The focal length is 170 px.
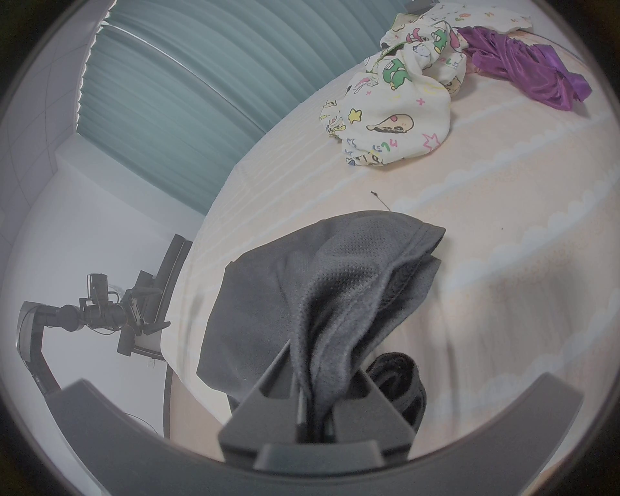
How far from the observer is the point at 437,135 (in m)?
0.127

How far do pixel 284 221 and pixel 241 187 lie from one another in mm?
458

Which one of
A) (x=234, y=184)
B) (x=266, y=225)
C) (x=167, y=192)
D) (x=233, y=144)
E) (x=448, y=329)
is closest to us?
(x=448, y=329)

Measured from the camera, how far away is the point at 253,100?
1086 mm

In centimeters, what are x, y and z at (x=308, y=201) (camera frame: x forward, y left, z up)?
(24.3, 0.1, 7.0)

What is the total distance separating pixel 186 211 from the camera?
2.088 meters

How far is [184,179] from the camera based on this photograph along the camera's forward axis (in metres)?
1.721

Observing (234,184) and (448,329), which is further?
(234,184)

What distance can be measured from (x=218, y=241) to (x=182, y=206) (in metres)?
2.289

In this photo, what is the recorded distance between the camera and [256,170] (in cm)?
57.6

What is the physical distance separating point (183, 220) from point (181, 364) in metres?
2.356

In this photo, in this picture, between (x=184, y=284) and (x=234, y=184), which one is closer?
(x=184, y=284)

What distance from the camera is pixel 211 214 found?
2.782 ft

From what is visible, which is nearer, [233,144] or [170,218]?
[233,144]

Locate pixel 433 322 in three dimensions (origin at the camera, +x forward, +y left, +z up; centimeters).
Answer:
(8.8, -8.0, -4.7)

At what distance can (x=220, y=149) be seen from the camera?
1.464 metres

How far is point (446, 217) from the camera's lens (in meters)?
0.108

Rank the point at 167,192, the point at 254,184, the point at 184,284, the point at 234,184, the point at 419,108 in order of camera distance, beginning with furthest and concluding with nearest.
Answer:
the point at 167,192, the point at 234,184, the point at 184,284, the point at 254,184, the point at 419,108

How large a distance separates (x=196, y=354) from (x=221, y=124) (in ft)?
5.858

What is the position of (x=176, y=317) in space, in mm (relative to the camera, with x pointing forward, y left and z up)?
(504, 505, -260)

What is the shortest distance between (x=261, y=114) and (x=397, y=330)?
1.727 metres

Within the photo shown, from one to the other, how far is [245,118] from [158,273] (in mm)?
1944

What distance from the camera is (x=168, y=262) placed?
5.604ft
